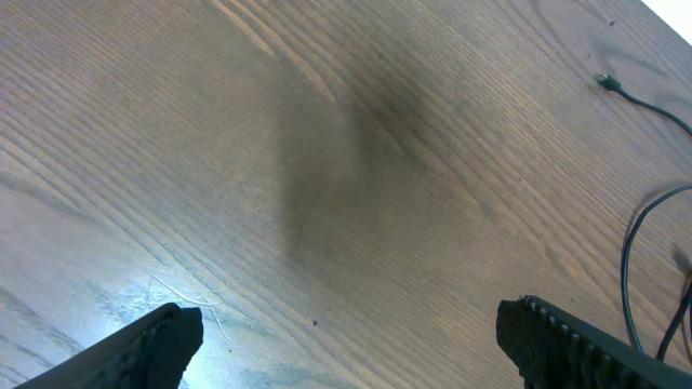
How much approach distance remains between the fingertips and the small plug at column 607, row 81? Approx. 325 mm
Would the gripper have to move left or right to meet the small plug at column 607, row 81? Right
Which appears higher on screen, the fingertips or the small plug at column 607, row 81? The small plug at column 607, row 81
